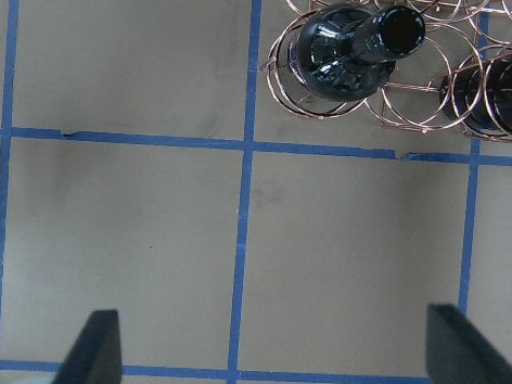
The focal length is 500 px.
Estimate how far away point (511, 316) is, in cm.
53.4
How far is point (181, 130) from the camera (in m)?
0.513
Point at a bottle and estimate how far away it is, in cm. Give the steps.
Location: (346, 50)
Edges: (319, 11), (389, 74)
Size in the image = sqrt((389 - 319)^2 + (74 - 11)^2) = 94 px
Physical size: about 6.6 cm
Distance = focal length * physical size / size in the image = 500 * 6.6 / 94 = 35.1 cm
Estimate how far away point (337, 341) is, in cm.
52.8
